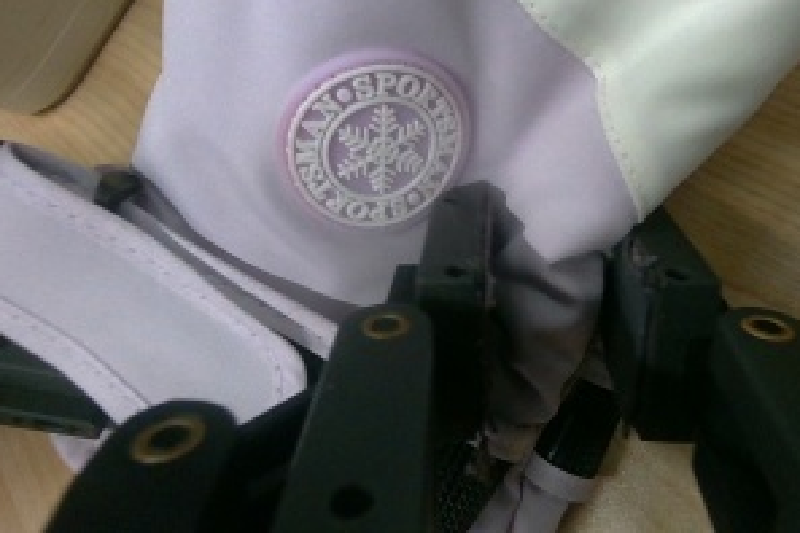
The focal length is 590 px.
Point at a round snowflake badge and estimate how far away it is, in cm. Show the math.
Position in the image: (375, 144)
Opposite edges: (289, 161), (464, 127)
Size in pixels = √((464 - 289)² + (161 - 127)²) = 178 px
Real size ≈ 2.7 cm
Distance = focal length · real size / size in pixels = 590 · 2.7 / 178 = 8.9 cm
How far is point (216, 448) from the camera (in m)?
0.055
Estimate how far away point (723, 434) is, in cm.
7.1
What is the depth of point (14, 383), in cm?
9.9
